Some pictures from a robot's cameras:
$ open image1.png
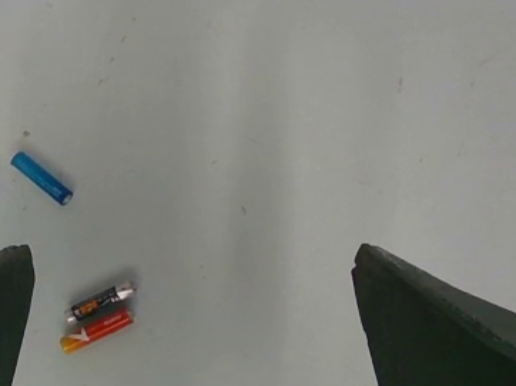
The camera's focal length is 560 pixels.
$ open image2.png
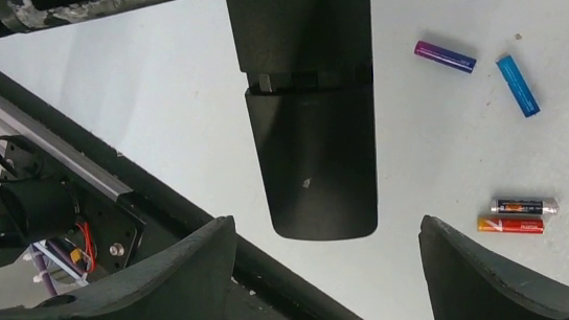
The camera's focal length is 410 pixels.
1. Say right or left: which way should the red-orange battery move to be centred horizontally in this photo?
left
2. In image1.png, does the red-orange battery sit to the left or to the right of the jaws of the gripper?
left
